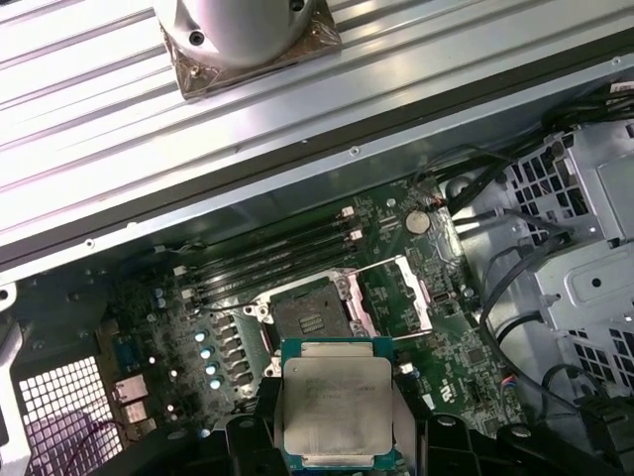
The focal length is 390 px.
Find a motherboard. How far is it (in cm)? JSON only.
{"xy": [370, 263], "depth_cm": 33.7}
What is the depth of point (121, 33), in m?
0.377
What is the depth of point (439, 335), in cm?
33.1
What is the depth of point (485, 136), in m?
0.292
